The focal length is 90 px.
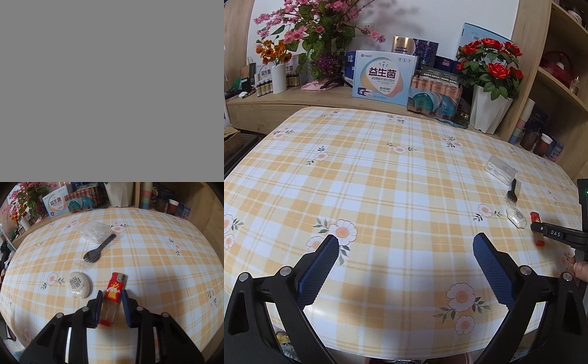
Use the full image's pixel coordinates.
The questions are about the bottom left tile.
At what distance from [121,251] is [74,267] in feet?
0.338

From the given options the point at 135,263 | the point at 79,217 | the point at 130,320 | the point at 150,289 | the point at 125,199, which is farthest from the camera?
the point at 125,199

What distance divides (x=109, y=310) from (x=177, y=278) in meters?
0.141

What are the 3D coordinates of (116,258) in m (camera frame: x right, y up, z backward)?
(0.008, 0.026, -0.167)

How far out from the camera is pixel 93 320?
69 millimetres

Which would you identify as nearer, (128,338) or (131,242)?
(128,338)

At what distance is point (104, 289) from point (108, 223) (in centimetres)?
21.1

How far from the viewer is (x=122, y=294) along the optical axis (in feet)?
0.390

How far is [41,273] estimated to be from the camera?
6.34 inches

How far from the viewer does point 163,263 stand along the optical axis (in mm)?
155

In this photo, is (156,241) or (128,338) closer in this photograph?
(128,338)

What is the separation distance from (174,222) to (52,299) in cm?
51.4

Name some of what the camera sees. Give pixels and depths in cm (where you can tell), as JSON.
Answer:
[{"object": "round white wrapped soap", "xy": [78, 287], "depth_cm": 12.5}, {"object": "checked tablecloth", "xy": [154, 266], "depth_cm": 15.4}, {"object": "red lighter", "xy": [112, 298], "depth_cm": 11.9}, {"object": "clear wrapper", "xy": [97, 249]}, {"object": "clear plastic box", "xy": [95, 231]}]

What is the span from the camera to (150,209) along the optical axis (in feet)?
1.277

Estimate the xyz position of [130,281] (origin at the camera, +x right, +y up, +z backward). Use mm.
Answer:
(31, -17, -140)

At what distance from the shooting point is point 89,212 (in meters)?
0.320

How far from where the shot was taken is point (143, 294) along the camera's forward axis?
128 mm

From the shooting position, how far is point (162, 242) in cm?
18.8
